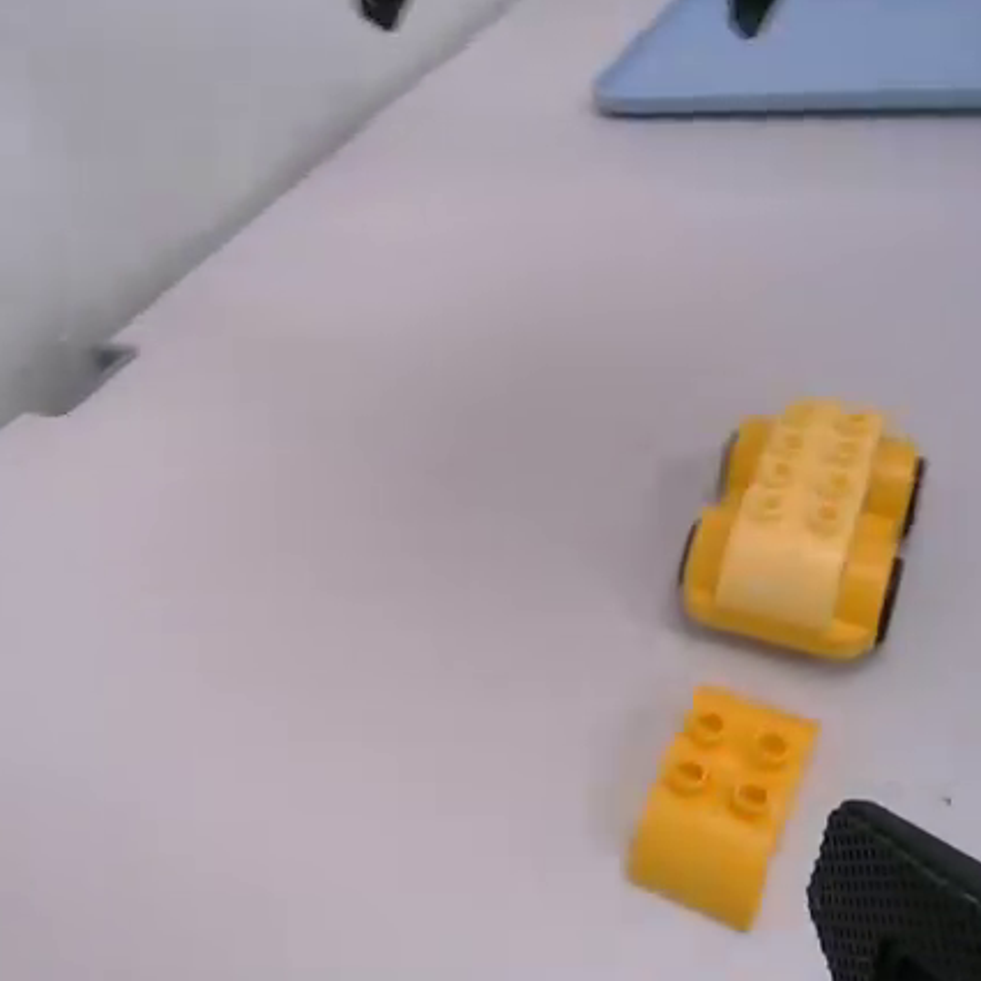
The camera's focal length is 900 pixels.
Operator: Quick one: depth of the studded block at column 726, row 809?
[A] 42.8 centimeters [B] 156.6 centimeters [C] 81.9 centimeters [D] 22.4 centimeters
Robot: D
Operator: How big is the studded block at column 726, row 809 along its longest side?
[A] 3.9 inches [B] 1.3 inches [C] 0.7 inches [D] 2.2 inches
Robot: D
